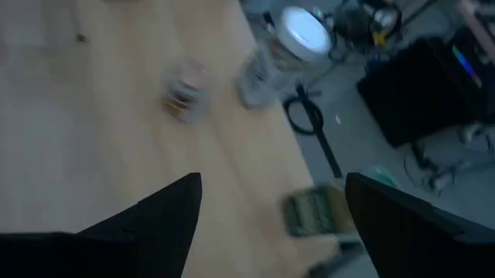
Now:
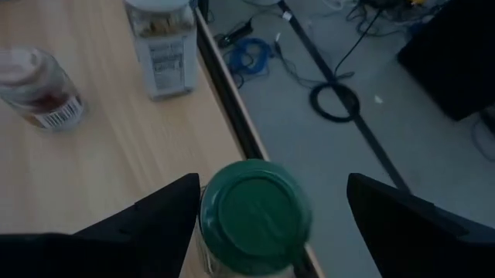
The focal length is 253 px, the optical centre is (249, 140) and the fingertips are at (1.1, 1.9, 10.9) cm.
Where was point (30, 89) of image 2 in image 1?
[195, 94]
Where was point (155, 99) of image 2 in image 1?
[250, 107]
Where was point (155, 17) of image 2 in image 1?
[296, 60]
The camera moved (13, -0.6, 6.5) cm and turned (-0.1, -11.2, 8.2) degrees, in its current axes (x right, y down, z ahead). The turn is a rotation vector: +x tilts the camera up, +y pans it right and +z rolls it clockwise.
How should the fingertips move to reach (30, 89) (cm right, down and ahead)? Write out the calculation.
Match in image 1: (195, 94)
Lens distortion: small
Without the rotation = (195, 94) rotated by (0.1, 11.2, -8.2) degrees = (239, 99)
Parallax in x = 239 - 30 = 209 px
Pixels from centre = 239 - 249 = -10 px
Depth = (focal length × move right - pixels from centre × move ahead) / parallax = (253 × 13 - (-10) × 6.5) / 209 = (3289 - (-65)) / 209 = 3354 / 209 = 16.0 cm
Right of the camera ≈ -14.0 cm
Down from the camera ≈ -3.3 cm
From the fingertips = (right, down, depth) - fingertips = (-14.0, -3.3, 16.0) - (1.1, 1.9, 10.9) = (-15.1, -5.2, 5.1) cm
Would the fingertips close on that exact spot? no
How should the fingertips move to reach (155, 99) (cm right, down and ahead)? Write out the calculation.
Match in image 1: (250, 107)
Lens distortion: small
Without the rotation = (250, 107) rotated by (0.1, 11.2, -8.2) degrees = (295, 103)
Parallax in x = 295 - 155 = 140 px
Pixels from centre = 295 - 249 = 46 px
Depth = (focal length × move right - pixels from centre × move ahead) / parallax = (253 × 13 - 46 × 6.5) / 140 = (3289 - 299) / 140 = 2990 / 140 = 21.4 cm
Right of the camera = (x - centre x) × depth / focal length = (155 - 249) × 21.4 / 253 = -8.0 cm
Down from the camera = (y - centre y) × depth / focal length = (99 - 140) × 21.4 / 253 = -3.5 cm
From the fingertips = (right, down, depth) - fingertips = (-8.0, -3.5, 21.4) - (1.1, 1.9, 10.9) = (-9.1, -5.4, 10.5) cm
Would the fingertips close on that exact spot? no
